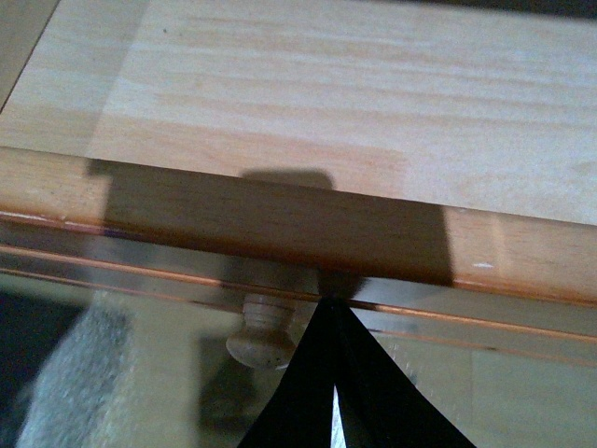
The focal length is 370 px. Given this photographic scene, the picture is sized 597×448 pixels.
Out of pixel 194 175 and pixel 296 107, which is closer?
pixel 194 175

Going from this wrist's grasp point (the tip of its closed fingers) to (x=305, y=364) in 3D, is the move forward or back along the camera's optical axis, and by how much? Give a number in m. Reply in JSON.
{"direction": "back", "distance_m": 0.028}

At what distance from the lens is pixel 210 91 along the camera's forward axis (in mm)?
169

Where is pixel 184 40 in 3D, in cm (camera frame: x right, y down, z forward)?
(-5.6, -9.2, 18.1)

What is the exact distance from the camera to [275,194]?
79 millimetres

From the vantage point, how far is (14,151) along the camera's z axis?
8.3cm

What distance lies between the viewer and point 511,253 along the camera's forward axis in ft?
0.245

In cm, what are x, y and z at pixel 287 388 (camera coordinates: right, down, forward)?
(-0.2, 2.9, 6.7)

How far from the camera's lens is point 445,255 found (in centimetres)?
7.5

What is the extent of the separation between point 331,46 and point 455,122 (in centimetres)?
7.0

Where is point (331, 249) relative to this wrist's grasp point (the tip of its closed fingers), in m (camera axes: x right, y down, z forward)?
(-0.001, -0.018, -0.025)

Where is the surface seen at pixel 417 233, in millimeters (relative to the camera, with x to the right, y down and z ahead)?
(24, 1, 76)

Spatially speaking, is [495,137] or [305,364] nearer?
[305,364]

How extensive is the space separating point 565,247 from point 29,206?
11.1cm

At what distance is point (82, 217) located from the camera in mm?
76

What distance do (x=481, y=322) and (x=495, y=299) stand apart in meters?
0.051

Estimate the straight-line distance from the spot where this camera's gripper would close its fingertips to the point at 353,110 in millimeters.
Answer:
101

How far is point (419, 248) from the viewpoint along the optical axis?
0.247 feet

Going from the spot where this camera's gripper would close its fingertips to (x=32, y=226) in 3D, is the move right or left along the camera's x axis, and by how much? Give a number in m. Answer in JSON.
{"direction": "left", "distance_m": 0.065}

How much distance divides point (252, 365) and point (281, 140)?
0.306ft

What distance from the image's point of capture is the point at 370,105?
16.8 cm

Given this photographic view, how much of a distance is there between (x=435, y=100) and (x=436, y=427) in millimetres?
149

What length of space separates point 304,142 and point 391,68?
6.0 cm

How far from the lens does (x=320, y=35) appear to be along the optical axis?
18.3 cm

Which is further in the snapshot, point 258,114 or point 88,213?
point 258,114
